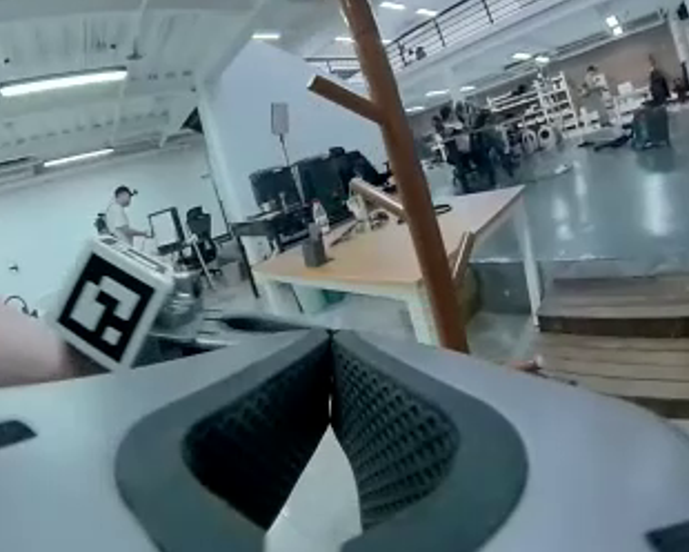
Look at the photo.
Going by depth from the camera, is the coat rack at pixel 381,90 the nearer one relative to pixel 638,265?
Yes.
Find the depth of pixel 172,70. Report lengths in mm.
Depth: 3325 millimeters.
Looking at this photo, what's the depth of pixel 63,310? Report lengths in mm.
Approximately 180 millimeters.
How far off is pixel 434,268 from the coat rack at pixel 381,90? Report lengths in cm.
About 19.7 centimeters apart.
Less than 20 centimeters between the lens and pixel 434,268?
No.
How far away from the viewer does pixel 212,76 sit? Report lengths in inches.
Estimated at 137.6 inches.
